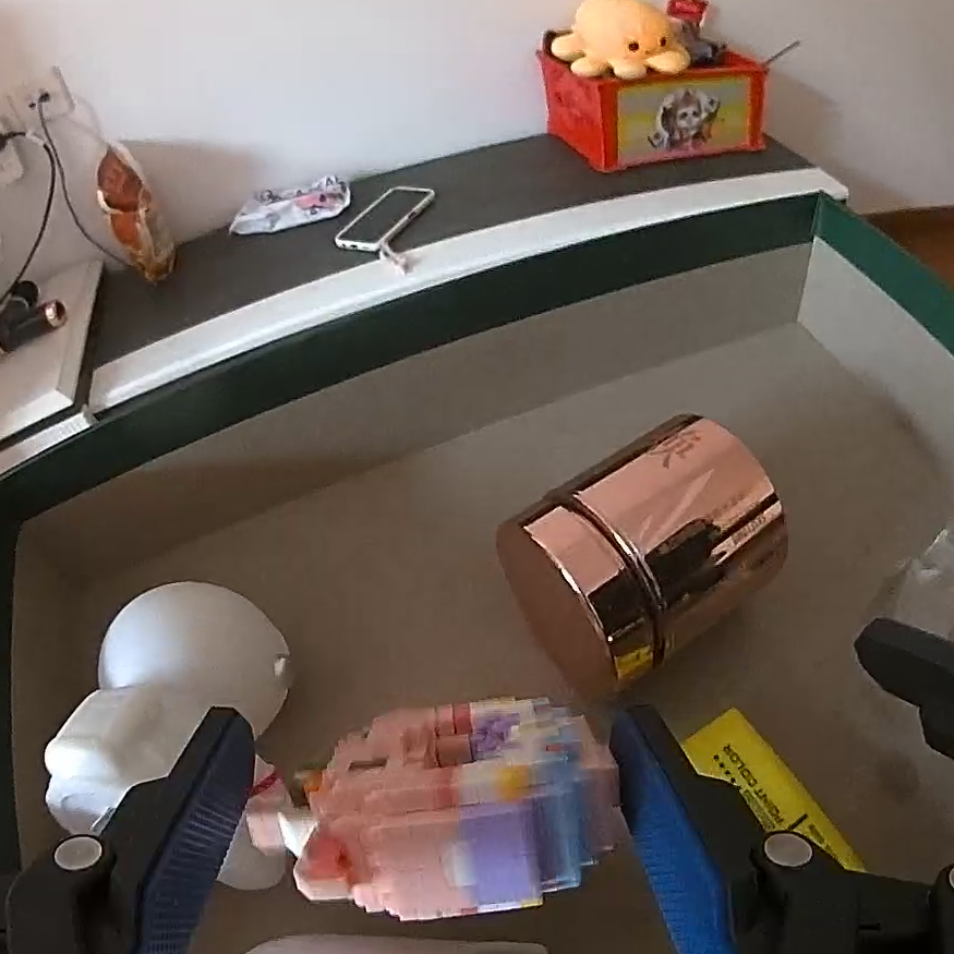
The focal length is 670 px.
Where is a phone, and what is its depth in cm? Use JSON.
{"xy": [385, 217], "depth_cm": 88.3}
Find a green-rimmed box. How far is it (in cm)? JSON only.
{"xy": [399, 351], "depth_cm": 17.5}
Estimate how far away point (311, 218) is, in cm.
91.8
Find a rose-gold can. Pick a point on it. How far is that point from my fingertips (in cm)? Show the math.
Where the fingertips would meet: pixel (424, 719), depth ≈ 13.1 cm
Rose-gold can: pixel (644, 558), depth ≈ 12.4 cm
Forward = object depth − fingertip depth = 12.4 − 13.1 = -0.7 cm
Right of the fingertips ≈ 4.2 cm
Down from the fingertips ≈ -3.2 cm
Straight-line distance = √(forward² + right² + down²) = √((-0.7)² + 4.2² + (-3.2)²) = 5.3 cm
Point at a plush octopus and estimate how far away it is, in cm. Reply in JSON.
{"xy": [620, 36], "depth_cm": 71.9}
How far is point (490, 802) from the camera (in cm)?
9.1
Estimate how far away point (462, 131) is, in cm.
97.4
